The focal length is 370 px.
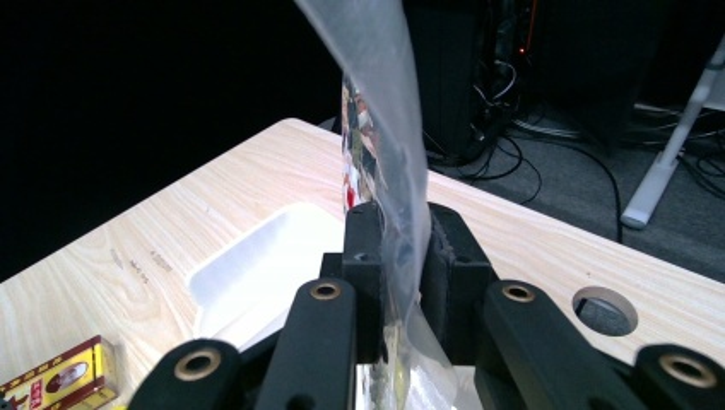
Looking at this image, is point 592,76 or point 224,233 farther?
point 592,76

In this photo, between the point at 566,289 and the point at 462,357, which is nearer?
the point at 462,357

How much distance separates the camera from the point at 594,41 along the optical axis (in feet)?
4.192

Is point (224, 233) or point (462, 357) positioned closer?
point (462, 357)

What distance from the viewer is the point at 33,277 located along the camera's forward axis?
0.452 m

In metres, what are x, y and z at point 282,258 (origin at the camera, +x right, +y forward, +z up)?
(-0.072, 0.338, -0.049)

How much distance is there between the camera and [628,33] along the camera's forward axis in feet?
3.691

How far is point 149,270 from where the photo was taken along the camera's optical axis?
43.4 cm

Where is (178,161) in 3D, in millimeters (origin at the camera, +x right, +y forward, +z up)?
(-558, 1125, 132)

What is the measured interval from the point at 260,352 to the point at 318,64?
1427 mm

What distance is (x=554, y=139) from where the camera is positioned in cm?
162.1

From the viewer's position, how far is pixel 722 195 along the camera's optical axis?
1249mm

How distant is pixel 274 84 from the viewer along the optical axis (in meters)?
1.270

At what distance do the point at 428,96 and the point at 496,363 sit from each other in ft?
4.801

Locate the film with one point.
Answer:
(402, 197)

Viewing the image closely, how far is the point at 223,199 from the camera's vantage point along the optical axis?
51.5cm

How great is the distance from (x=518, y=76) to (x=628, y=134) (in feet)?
1.678

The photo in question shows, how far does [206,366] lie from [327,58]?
1461 mm
